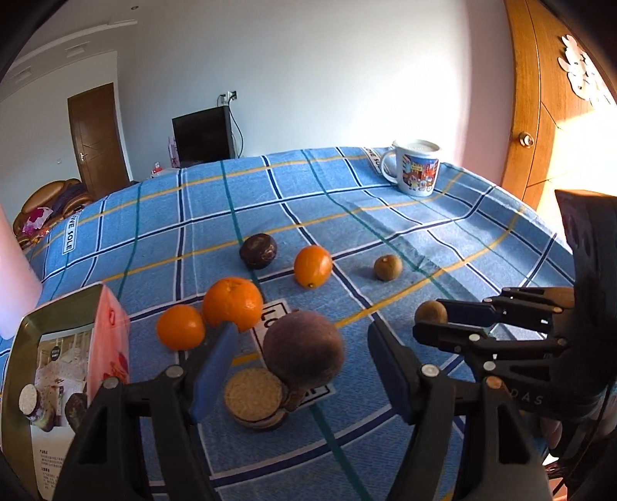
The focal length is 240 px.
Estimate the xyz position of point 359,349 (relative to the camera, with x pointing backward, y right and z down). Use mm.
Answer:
(-161, 42, 62)

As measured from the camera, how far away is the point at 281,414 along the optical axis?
0.110m

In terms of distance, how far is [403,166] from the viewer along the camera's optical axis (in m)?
0.373

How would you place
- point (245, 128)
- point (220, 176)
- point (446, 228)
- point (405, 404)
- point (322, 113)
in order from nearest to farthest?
point (405, 404) < point (446, 228) < point (220, 176) < point (322, 113) < point (245, 128)

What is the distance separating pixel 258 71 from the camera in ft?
3.664

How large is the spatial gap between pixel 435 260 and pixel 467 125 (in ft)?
3.258

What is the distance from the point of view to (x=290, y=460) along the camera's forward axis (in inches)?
3.89

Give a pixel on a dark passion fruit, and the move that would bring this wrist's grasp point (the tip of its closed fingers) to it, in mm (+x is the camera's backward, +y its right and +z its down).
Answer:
[258, 251], offset (-99, -42, -47)

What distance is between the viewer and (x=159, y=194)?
32.5 centimetres

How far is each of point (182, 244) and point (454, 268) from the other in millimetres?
330

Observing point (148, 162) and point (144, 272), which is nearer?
point (144, 272)

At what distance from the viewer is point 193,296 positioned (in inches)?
8.01

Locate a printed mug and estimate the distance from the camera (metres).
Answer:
[416,168], 0.357 metres

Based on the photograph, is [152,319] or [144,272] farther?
[144,272]

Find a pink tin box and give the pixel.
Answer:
[58, 366]

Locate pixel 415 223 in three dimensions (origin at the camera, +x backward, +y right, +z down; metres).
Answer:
(-0.297, 0.157, -0.055)

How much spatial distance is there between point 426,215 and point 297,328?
0.301m

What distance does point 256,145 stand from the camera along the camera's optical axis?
1.478m

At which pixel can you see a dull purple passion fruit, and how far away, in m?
(304, 349), 0.115 m

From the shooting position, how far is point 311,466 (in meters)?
0.096

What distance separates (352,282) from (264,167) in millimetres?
271
